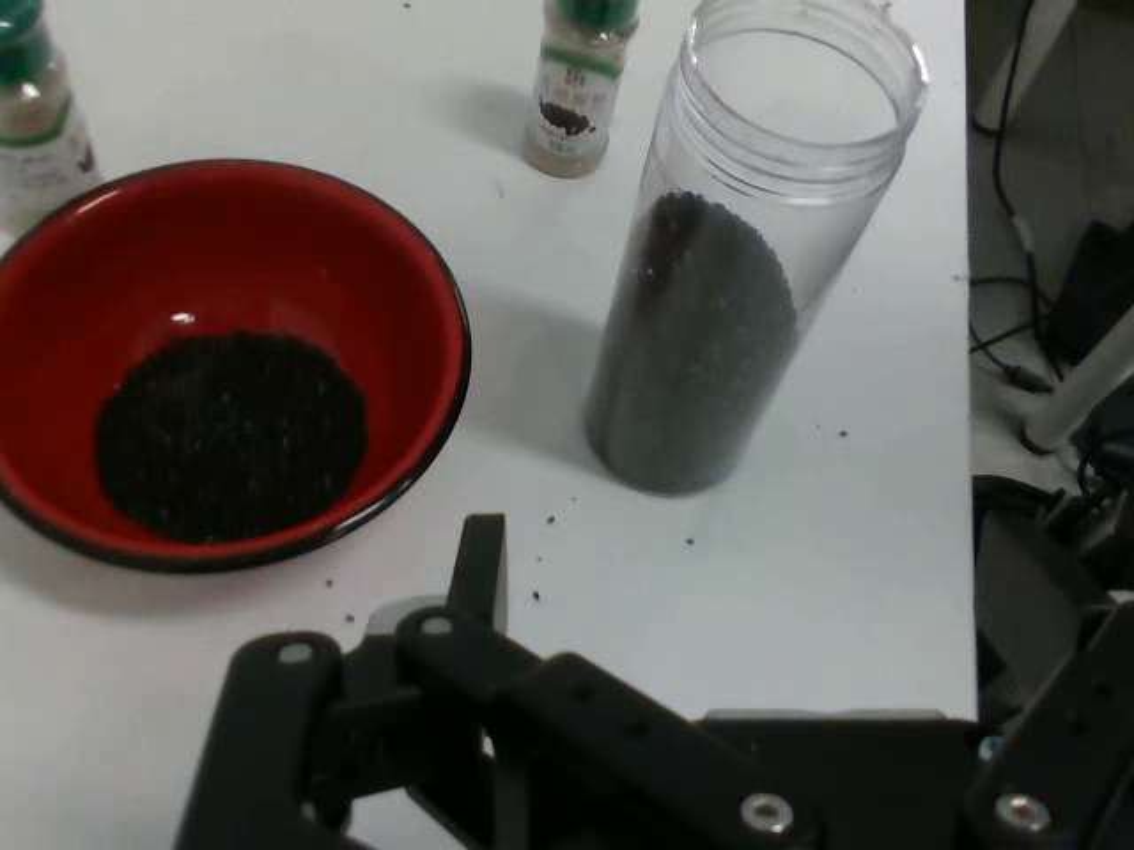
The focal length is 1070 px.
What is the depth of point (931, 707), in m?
0.369
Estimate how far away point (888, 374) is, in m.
0.442
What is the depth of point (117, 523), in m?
0.347
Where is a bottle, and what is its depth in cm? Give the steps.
Location: (589, 34)
Edge pixels: (537, 80), (614, 91)
Apparent size = sqrt((614 - 537)**2 + (91 - 80)**2) = 78 px
Real size ~ 3.2 cm
Depth = focal length * real size / apparent size = 1070 * 3.2 / 78 = 43.9 cm
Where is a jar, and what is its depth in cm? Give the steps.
Location: (792, 98)
Edge pixels: (639, 202), (835, 275)
Apparent size = sqrt((835 - 639)**2 + (275 - 202)**2) = 209 px
Real size ~ 5.8 cm
Depth = focal length * real size / apparent size = 1070 * 5.8 / 209 = 29.7 cm
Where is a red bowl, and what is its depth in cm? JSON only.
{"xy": [195, 248], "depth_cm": 38.8}
